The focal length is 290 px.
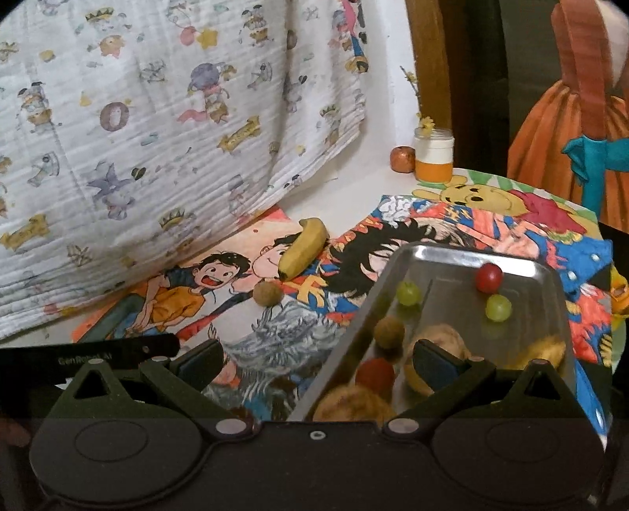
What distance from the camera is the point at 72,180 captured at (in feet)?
0.745

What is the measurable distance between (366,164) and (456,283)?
39.3 cm

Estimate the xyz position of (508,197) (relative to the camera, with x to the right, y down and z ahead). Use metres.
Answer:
(0.351, -0.136, 0.447)

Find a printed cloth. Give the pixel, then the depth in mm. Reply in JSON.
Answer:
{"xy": [157, 138], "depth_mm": 278}

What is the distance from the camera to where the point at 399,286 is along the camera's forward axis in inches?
10.88

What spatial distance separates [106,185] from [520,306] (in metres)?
0.461

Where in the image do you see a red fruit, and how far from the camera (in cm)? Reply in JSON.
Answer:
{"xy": [374, 374], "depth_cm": 19.5}

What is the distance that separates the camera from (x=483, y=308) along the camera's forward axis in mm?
254

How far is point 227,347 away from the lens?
10.31 inches

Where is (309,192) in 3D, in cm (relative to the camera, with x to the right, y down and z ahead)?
(-1.3, -14.2, 51.8)

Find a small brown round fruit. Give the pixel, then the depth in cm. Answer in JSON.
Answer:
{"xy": [267, 293], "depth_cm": 29.8}

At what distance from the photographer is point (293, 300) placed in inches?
12.11

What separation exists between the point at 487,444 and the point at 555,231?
37.8 centimetres

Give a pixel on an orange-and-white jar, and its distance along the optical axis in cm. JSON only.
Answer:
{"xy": [434, 159], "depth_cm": 50.5}

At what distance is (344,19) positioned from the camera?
0.382m

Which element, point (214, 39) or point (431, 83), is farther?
point (431, 83)

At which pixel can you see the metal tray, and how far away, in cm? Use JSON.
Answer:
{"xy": [440, 255], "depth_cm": 32.8}

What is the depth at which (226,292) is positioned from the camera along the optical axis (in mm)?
339

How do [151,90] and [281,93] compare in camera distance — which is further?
[281,93]

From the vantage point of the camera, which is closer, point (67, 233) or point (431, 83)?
point (67, 233)

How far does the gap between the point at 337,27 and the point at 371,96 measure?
0.184m

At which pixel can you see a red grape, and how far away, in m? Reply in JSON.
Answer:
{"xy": [488, 276], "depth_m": 0.259}

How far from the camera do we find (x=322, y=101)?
0.424m
